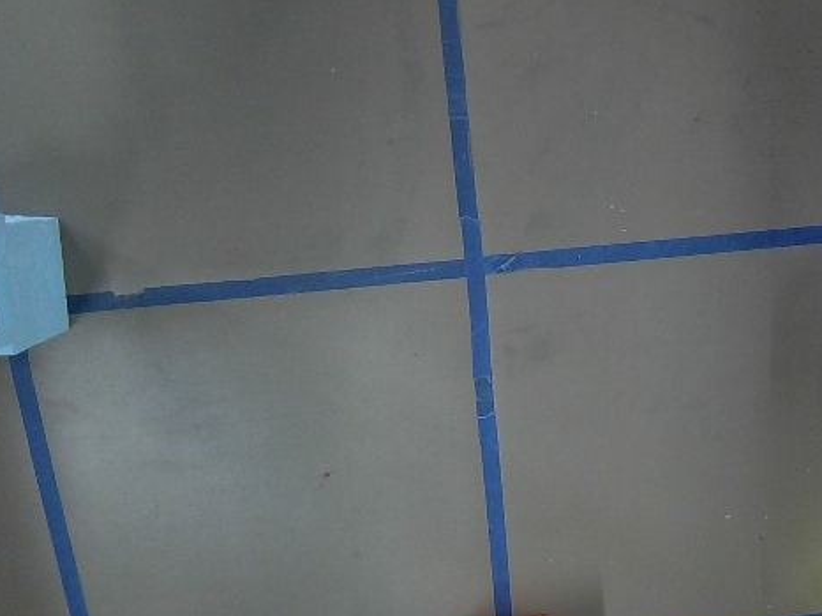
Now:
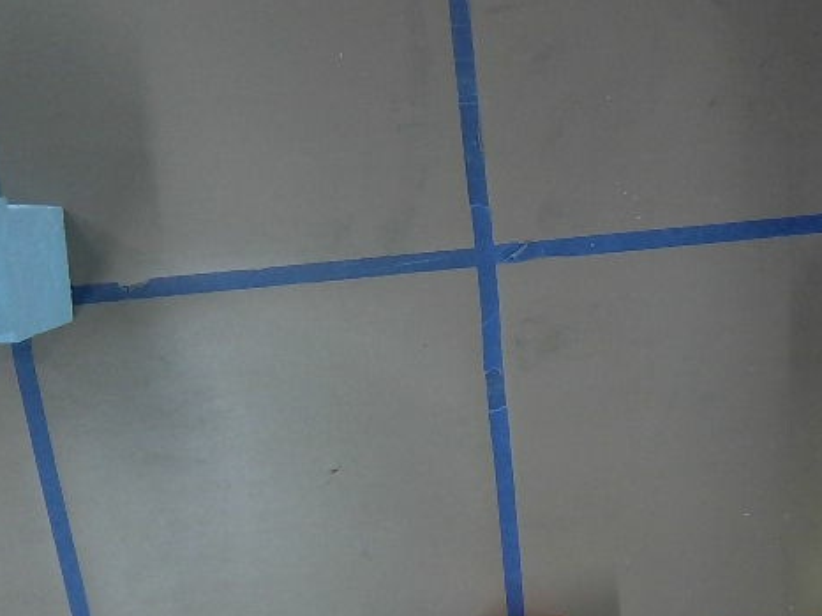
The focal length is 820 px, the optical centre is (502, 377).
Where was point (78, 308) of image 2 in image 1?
[75, 317]
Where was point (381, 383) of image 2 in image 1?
[373, 391]
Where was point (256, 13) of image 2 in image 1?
[249, 28]
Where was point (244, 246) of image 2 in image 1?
[237, 257]
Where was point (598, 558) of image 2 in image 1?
[584, 559]
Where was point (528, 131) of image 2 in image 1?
[517, 145]
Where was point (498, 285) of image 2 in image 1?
[487, 295]
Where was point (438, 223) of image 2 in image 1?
[428, 235]
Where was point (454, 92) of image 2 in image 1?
[444, 107]
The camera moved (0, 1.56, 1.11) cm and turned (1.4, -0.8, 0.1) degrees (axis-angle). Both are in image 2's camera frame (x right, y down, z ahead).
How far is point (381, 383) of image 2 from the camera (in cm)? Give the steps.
In image 1: (373, 391)
Lens distortion: small
With the camera's turn undone = (373, 391) rotated by (-1.4, 0.8, -0.1) degrees = (385, 411)
Shift in y = 411 - 383 = 28 px
Pixels from centre = 411 - 377 = 34 px
Depth = (focal length · move down - pixels from centre · move ahead) / shift = (820 · 1.56 - 34 · 1.11) / 28 = (1279.2 - 37.74) / 28 = 1241.46 / 28 = 44.3 cm
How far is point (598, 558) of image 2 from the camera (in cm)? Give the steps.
In image 1: (584, 559)
Lens distortion: small
With the camera's turn undone = (584, 559) rotated by (-1.4, 0.8, -0.1) degrees = (596, 580)
Shift in y = 580 - 558 = 22 px
Pixels from centre = 580 - 377 = 203 px
Depth = (focal length · move down - pixels from centre · move ahead) / shift = (820 · 1.56 - 203 · 1.11) / 22 = (1279.2 - 225.33) / 22 = 1053.87 / 22 = 47.9 cm
